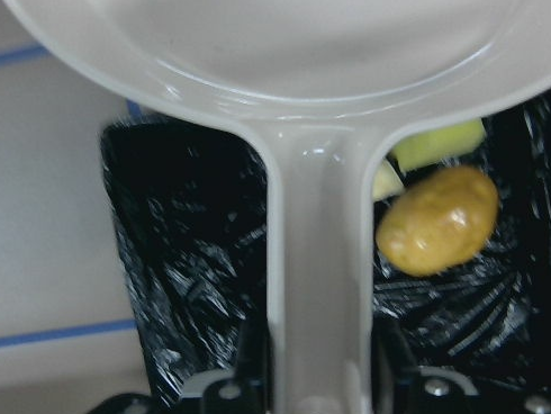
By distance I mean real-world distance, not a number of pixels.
| dist the spot at pixel (2, 196) to the spot at pixel (536, 124) | 44.1 centimetres |
| Distance (the spot at pixel (69, 394), the spot at pixel (298, 257)) | 44.4 centimetres |
| measured depth of the spot at pixel (137, 77) | 17.3 centimetres |
| deeper object, the spot at pixel (141, 78) vs the spot at pixel (69, 394) | the spot at pixel (69, 394) |
